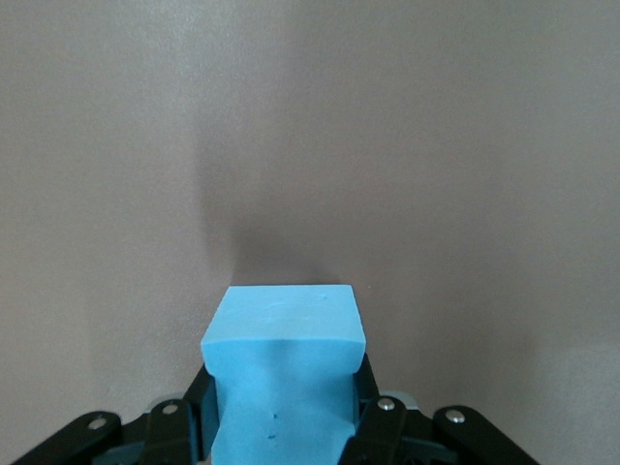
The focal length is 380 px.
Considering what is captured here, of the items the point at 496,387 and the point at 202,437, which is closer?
the point at 202,437

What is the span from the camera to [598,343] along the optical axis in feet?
0.693

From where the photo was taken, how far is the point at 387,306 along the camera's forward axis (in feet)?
0.647

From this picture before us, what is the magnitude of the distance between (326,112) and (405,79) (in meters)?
0.040

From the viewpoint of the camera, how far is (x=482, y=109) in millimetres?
179

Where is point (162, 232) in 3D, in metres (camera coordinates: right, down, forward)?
(-0.073, -0.001, 0.181)

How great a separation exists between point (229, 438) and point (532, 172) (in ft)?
0.604

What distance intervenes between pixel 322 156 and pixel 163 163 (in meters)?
0.075

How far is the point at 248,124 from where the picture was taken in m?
0.174

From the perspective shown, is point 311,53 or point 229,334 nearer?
point 229,334

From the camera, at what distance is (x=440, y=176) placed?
185 millimetres

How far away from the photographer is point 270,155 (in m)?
0.177

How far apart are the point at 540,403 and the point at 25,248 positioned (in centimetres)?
28.9

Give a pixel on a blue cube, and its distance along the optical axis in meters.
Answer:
(283, 373), 0.134 meters

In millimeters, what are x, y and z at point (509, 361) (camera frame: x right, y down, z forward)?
(111, 72, 210)

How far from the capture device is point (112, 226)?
0.586 ft

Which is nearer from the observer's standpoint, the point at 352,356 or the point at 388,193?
the point at 352,356

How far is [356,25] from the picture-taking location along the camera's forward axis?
168 millimetres
